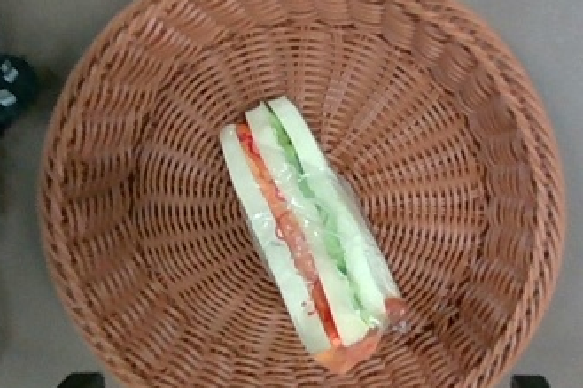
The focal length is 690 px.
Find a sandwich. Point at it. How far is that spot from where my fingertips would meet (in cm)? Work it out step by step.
Where the fingertips would meet: at (313, 385), depth ≈ 16.3 cm
Sandwich: at (326, 263), depth ≈ 33.2 cm
Forward = object depth - fingertip depth = 33.2 - 16.3 = 16.9 cm
Right of the fingertips ≈ -0.6 cm
Down from the fingertips ≈ -0.5 cm
Distance = √(forward² + right² + down²) = √(16.9² + (-0.6)² + (-0.5)²) = 16.9 cm
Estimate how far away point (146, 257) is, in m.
0.436
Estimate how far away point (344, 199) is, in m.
0.357
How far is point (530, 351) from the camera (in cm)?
44.9
